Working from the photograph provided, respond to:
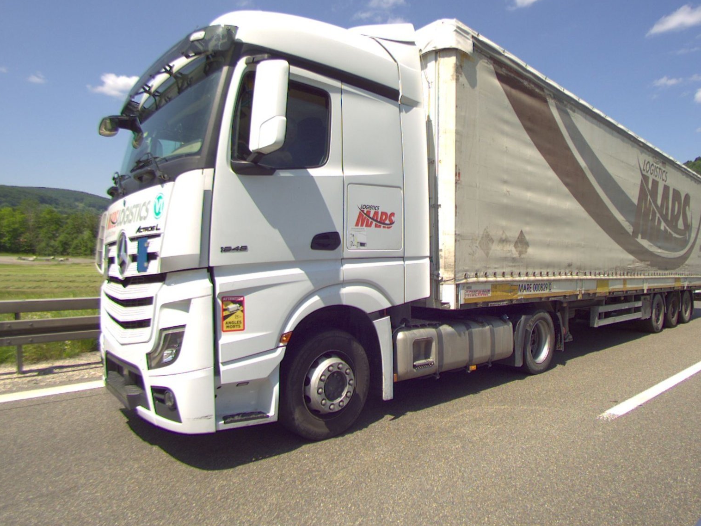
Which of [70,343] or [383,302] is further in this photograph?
[70,343]

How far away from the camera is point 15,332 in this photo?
6038mm

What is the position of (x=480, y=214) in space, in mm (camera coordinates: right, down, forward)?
(1510, -542, 5264)

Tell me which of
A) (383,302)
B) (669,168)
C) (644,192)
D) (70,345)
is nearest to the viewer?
(383,302)

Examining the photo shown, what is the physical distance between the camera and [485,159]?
5.32m

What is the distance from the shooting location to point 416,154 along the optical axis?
4704 mm

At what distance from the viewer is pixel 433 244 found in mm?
5203

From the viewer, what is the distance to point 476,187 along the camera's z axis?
519cm

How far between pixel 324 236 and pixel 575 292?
16.0 feet

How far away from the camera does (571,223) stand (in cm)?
687

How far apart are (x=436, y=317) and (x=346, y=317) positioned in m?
1.01

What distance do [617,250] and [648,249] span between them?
5.75 ft

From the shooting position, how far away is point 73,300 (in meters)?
6.58

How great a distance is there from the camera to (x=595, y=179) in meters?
7.51

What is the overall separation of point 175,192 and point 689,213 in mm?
12782

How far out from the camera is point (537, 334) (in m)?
6.71

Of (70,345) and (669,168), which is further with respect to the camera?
(669,168)

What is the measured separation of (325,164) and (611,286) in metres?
6.21

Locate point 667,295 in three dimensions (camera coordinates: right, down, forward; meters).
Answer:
(7.55, 0.75, 10.61)

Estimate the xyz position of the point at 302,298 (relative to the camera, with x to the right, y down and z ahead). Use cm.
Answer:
(-38, 27, 374)

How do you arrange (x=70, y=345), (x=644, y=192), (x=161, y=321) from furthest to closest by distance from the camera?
(x=644, y=192), (x=70, y=345), (x=161, y=321)

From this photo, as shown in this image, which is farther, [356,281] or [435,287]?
[435,287]

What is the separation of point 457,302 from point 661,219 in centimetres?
759
